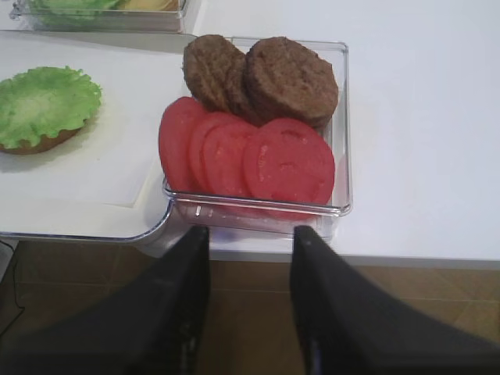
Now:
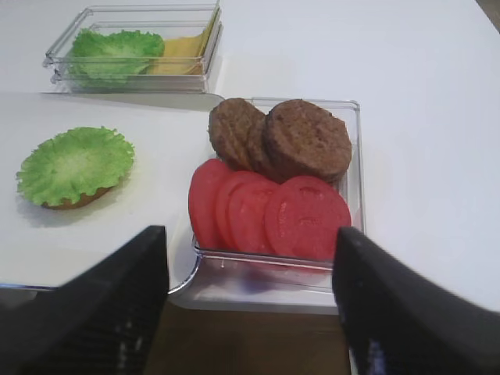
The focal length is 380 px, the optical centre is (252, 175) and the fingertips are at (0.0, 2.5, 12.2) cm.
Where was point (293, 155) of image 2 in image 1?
[275, 95]
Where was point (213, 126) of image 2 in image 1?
[188, 63]
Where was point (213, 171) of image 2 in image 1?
[187, 110]
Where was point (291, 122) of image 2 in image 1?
[273, 60]
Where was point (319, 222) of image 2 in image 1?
[302, 167]
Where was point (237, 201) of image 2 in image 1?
[213, 143]
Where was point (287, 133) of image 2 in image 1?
[269, 72]
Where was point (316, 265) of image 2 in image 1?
[297, 209]
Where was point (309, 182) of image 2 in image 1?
[292, 125]
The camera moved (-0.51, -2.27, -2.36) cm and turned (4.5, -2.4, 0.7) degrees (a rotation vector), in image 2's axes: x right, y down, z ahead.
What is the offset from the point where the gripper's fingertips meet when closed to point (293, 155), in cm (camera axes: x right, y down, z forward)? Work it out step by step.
Same point in image 1: (275, 95)
Lens distortion: small
Without the rotation = (275, 95) rotated by (-4.5, 2.4, -0.7) degrees = (290, 125)
Parallax in y = 125 − 155 = -30 px
Pixels from centre = 125 − 175 = -50 px
Depth = (focal length × move down − pixels from centre × move ahead) ÷ parallax = (380 × (-2.27) − (-50) × (-2.36)) ÷ (-30) = (-862.6 − 118) ÷ (-30) = -980.6 ÷ (-30) = 32.7 cm
Right of the camera = (x − centre x) × depth ÷ focal length = (293 − 252) × 32.7 ÷ 380 = 3.5 cm
Down from the camera = (y − centre y) × depth ÷ focal length = (155 − 175) × 32.7 ÷ 380 = -1.7 cm
From the fingertips = (right, down, depth) − fingertips = (3.5, -1.7, 32.7) − (0.0, 2.5, 12.2) = (3.5, -4.2, 20.5) cm
Between the fingers? no
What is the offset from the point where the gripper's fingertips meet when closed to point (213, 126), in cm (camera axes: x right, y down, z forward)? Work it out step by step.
Same point in image 1: (188, 63)
Lens distortion: small
Without the rotation = (188, 63) rotated by (-4.5, 2.4, -0.7) degrees = (204, 96)
Parallax in y = 96 − 126 = -30 px
Pixels from centre = 96 − 175 = -79 px
Depth = (focal length × move down − pixels from centre × move ahead) ÷ parallax = (380 × (-2.27) − (-79) × (-2.36)) ÷ (-30) = (-862.6 − 186.44) ÷ (-30) = -1049.04 ÷ (-30) = 35.0 cm
Right of the camera = (x − centre x) × depth ÷ focal length = (213 − 252) × 35.0 ÷ 380 = -3.6 cm
Down from the camera = (y − centre y) × depth ÷ focal length = (126 − 175) × 35.0 ÷ 380 = -4.5 cm
From the fingertips = (right, down, depth) − fingertips = (-3.6, -4.5, 35.0) − (0.0, 2.5, 12.2) = (-3.6, -7.0, 22.8) cm
Between the fingers? no
